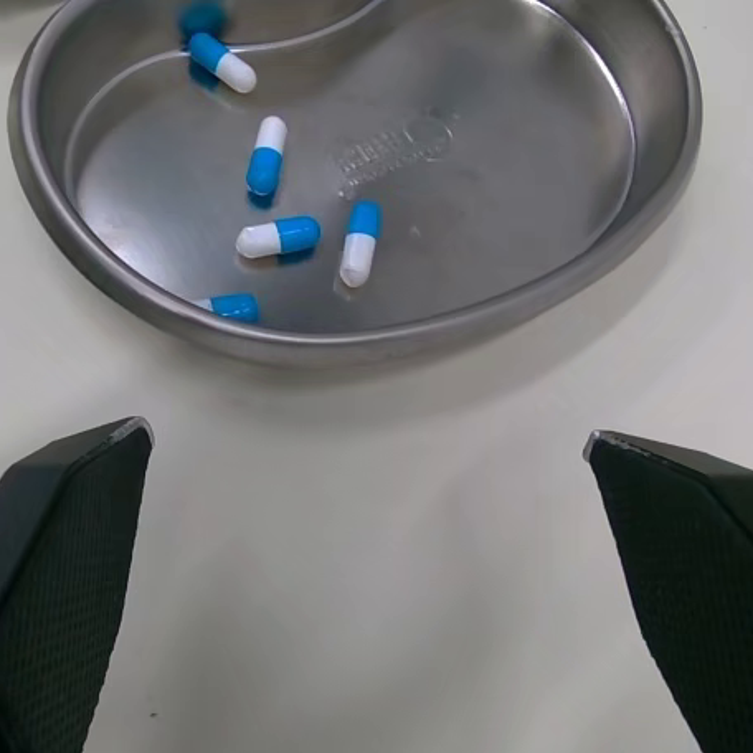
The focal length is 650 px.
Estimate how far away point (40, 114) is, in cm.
14.0
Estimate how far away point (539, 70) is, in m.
0.192
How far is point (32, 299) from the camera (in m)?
0.146
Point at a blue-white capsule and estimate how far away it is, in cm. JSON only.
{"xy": [208, 50], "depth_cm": 17.0}
